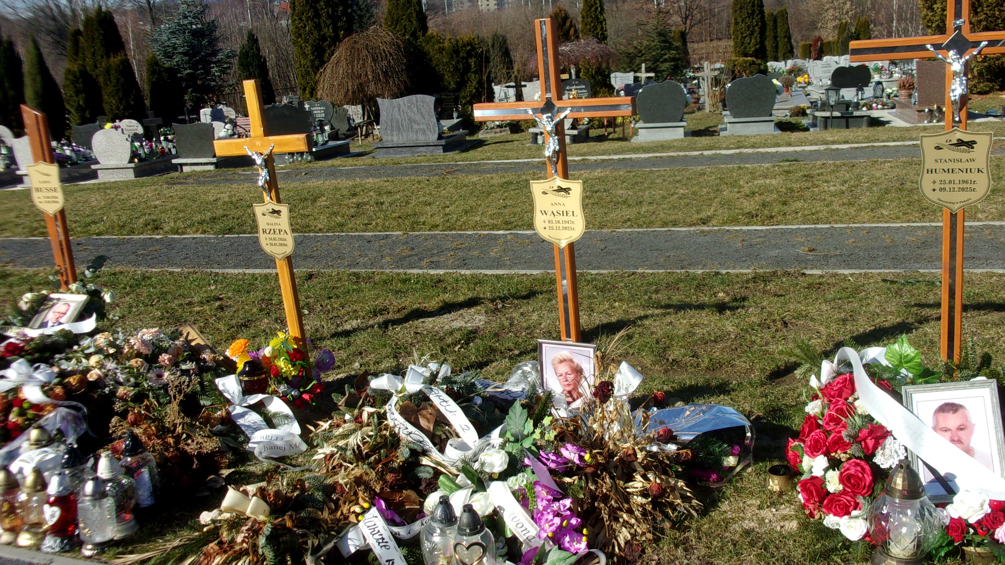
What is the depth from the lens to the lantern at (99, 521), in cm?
308.0
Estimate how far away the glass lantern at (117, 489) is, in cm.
330.1
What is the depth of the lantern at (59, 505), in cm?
323.9
